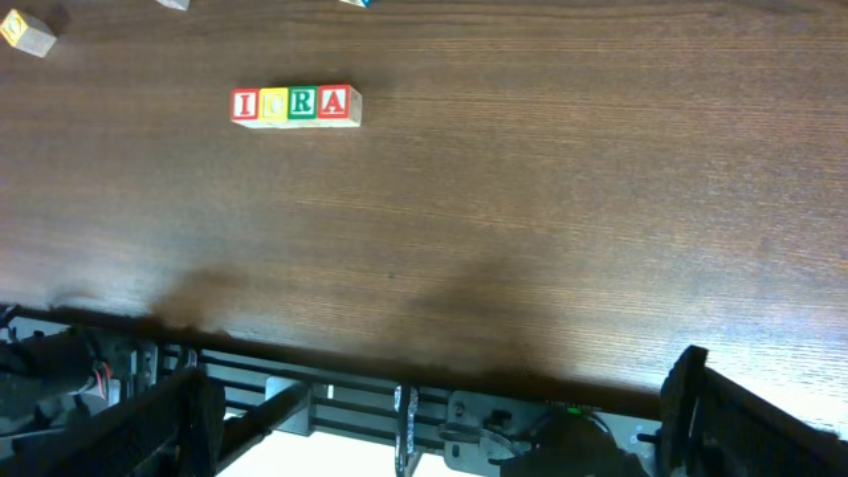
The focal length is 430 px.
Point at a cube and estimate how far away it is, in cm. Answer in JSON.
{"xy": [245, 97], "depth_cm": 40.0}
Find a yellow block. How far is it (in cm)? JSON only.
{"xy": [272, 94], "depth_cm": 39.4}
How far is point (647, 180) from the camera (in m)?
0.348
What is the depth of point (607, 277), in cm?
35.6
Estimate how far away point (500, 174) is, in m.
0.376
